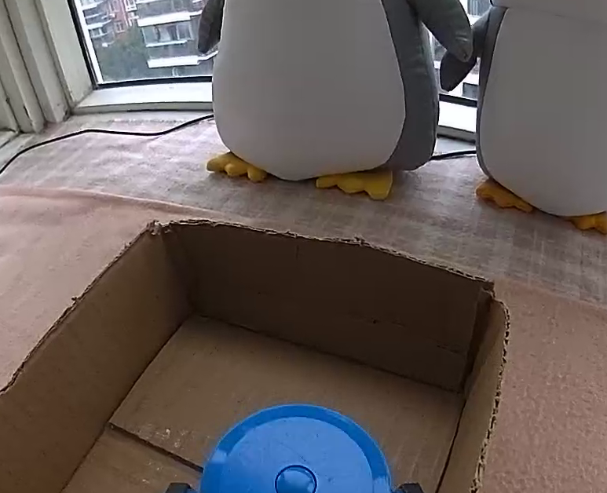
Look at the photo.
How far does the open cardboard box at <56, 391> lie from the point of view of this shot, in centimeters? Roughly 18.2 centimeters from the viewpoint.
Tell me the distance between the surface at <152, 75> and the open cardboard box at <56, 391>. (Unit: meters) I get 0.495 meters.
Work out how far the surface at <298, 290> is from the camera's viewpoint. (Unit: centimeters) The camera is 22.2 centimeters from the surface at <298, 290>.
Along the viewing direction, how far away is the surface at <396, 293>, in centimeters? It's 19.8 centimeters away.
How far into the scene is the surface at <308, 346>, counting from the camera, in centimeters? I'd say 23.4 centimeters.
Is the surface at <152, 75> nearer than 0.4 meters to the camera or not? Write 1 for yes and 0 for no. 0
